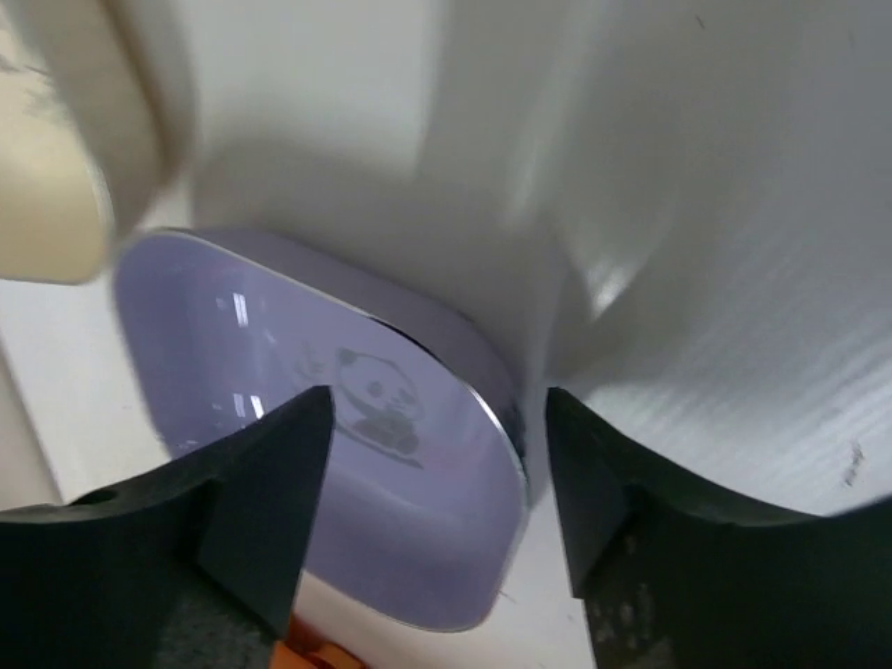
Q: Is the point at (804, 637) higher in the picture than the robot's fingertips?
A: No.
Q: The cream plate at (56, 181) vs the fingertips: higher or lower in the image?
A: In the image, the cream plate at (56, 181) appears higher than the fingertips.
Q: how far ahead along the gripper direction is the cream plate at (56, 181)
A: The cream plate at (56, 181) lies ahead of the gripper tips, along the gripper axis, by 8.5 cm.
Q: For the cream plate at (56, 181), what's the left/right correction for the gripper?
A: I need to move sideways to line up with the cream plate at (56, 181), and the move is 14.1 cm to the left.
